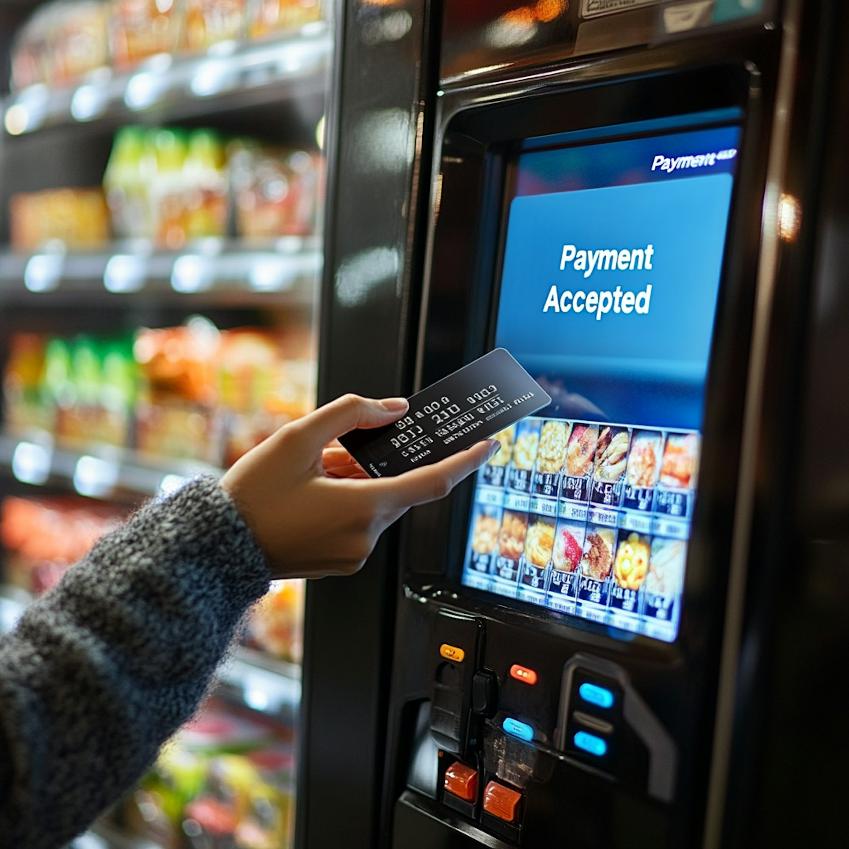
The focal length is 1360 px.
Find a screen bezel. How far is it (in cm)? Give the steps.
Position in the image: (476, 316)
Endpoints: (577, 638), (586, 86)
Apparent span = sqrt((586 - 577)**2 + (638 - 86)**2) = 552 px
True span ~ 25.2 cm
Depth = focal length * true span / apparent span = 1360 * 25.2 / 552 = 62.1 cm
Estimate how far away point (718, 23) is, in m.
0.561
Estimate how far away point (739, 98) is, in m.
0.568
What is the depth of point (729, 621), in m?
0.557
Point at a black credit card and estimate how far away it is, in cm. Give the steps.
Position in the image: (449, 416)
Endpoints: (357, 462), (530, 377)
Apparent span = sqrt((530 - 357)**2 + (462 - 377)**2) = 193 px
True span ~ 8.9 cm
Depth = focal length * true span / apparent span = 1360 * 8.9 / 193 = 62.7 cm
